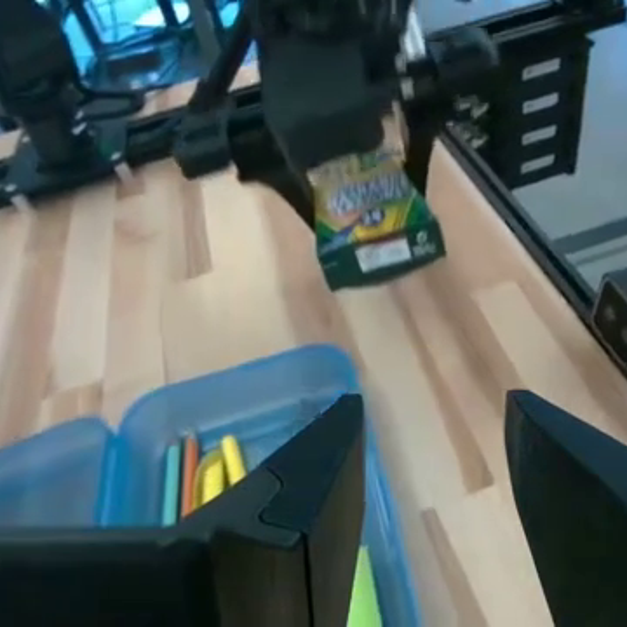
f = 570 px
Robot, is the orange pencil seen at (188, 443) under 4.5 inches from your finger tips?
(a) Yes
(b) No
(b) No

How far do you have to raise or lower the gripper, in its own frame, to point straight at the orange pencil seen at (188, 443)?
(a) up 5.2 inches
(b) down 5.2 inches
(b) down 5.2 inches

